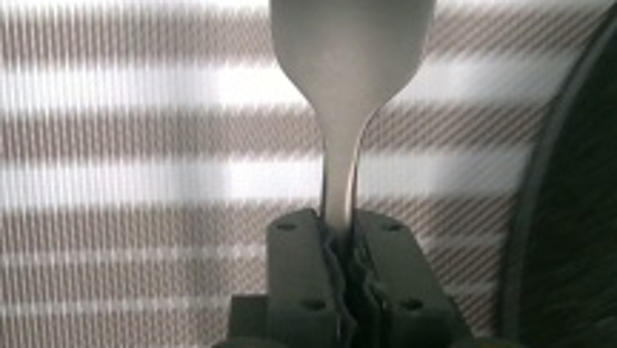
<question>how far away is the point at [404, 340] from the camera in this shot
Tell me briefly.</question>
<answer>Depth: 7.7cm.</answer>
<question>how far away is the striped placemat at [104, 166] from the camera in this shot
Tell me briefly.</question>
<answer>Depth: 14.9cm.</answer>
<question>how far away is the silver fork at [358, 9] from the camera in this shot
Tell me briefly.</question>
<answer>Depth: 10.0cm.</answer>
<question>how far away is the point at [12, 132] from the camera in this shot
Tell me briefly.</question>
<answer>Depth: 14.6cm.</answer>
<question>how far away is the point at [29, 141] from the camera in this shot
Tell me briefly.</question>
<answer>Depth: 14.6cm.</answer>
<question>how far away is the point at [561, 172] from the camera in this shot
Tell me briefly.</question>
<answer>Depth: 14.1cm.</answer>
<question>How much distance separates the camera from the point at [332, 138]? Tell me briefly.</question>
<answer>Approximately 10.5cm.</answer>
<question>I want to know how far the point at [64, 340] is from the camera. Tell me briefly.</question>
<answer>The point at [64, 340] sits about 15.3cm away.</answer>
